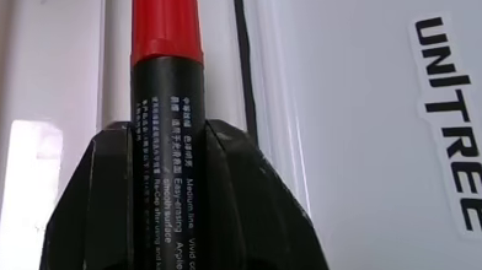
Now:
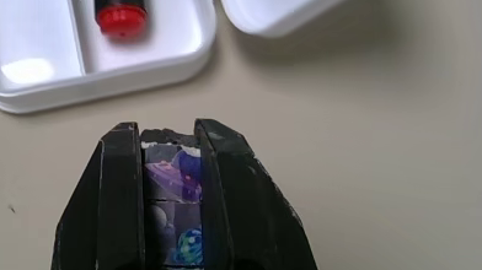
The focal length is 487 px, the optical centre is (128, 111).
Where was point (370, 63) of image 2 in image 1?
out of view
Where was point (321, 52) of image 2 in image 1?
out of view
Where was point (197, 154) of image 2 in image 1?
on the gripper
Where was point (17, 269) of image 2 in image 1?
out of view
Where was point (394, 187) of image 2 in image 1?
out of view
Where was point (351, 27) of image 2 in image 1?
out of view
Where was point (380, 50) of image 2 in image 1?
out of view
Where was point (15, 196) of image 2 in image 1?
out of view
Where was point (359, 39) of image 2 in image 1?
out of view
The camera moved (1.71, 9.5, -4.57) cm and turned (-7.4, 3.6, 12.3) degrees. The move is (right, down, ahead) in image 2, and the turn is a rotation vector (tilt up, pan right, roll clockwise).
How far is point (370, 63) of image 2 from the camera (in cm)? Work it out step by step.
Same point in image 1: out of view, so can't triangulate
Depth: about 17.4 cm
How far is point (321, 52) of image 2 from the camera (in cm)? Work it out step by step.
Same point in image 1: out of view, so can't triangulate
Depth: about 17.6 cm
